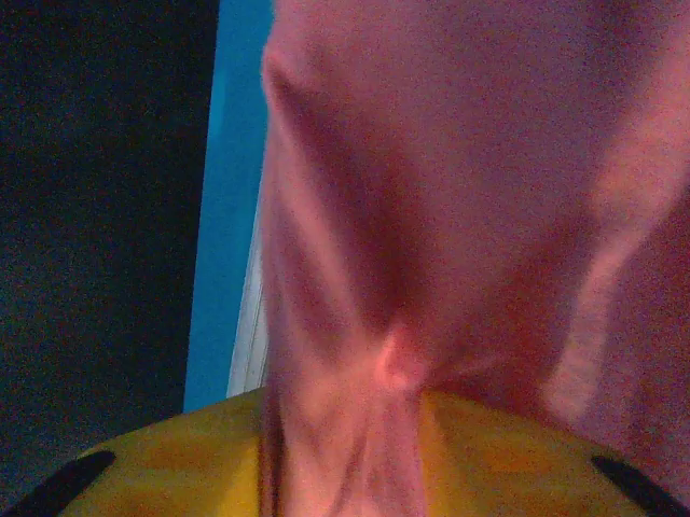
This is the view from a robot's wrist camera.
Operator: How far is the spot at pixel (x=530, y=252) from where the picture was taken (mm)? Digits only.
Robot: 95
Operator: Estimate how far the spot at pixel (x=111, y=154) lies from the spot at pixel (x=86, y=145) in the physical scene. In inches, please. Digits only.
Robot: 0.3
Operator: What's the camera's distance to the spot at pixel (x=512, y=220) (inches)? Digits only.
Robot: 3.7
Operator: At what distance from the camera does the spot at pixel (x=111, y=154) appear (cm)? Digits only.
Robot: 16.1
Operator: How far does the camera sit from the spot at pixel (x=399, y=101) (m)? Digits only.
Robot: 0.096
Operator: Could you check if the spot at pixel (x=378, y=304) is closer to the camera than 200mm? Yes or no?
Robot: yes
